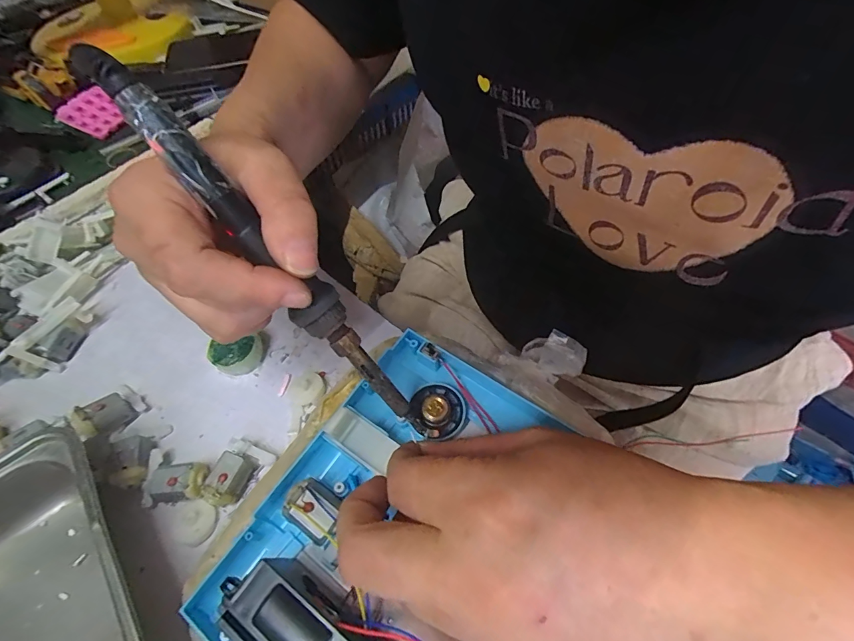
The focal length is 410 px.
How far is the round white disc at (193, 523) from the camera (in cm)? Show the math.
Edges: (195, 499), (195, 547)
True size ≈ 2.6 cm
Apparent size = 547 - 499 = 48 px
Depth = focal length · true size / apparent size = 410 · 2.6 / 48 = 22.2 cm
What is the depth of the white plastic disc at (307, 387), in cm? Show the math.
Edges: (288, 389), (326, 389)
True size ≈ 2.5 cm
Apparent size = 326 - 288 = 38 px
Depth = focal length · true size / apparent size = 410 · 2.5 / 38 = 27.0 cm
